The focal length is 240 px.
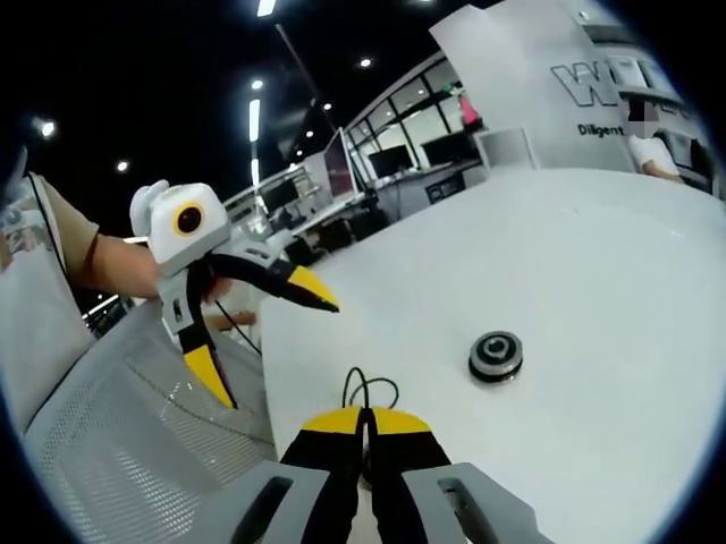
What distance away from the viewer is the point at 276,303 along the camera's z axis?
1.632 feet

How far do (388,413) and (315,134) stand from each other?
4975 mm

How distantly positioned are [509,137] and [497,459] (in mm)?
1822

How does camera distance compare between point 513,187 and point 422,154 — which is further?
point 422,154

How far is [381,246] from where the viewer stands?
54.2cm

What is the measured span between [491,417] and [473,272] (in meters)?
0.20

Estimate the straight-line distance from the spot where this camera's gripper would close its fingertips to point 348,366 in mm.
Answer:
113

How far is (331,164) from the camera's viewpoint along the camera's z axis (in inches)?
32.46

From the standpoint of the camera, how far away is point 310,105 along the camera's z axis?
488 mm

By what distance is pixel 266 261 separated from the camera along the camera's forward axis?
19.3 cm

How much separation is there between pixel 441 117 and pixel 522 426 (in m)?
3.78

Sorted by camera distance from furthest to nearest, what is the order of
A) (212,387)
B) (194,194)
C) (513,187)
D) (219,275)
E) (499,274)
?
1. (513,187)
2. (499,274)
3. (219,275)
4. (194,194)
5. (212,387)

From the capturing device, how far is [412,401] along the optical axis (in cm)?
16.8

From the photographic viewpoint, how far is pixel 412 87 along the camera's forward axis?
8.701 ft

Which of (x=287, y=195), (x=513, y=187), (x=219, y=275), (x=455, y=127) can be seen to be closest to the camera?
(x=219, y=275)

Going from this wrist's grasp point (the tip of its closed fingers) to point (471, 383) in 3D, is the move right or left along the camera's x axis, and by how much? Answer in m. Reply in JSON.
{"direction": "right", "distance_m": 0.076}

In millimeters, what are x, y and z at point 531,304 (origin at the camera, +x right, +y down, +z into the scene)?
(165, 17, 198)

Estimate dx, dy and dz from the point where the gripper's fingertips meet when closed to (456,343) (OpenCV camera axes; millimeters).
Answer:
(78, -11, 77)

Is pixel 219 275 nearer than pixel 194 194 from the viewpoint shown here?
No

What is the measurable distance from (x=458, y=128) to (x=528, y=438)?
365.7 cm

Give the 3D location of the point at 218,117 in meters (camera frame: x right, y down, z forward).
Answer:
(-1.939, -2.243, 2.104)

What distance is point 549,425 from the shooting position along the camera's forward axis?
99 mm

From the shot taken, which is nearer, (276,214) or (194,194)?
(194,194)

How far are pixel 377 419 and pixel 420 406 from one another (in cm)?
8.8

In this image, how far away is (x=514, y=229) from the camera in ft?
1.15

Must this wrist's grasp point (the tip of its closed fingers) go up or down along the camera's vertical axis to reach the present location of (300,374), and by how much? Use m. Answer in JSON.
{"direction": "down", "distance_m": 0.037}

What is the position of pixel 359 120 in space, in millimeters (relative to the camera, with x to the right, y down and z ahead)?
(-128, -3133, 3710)
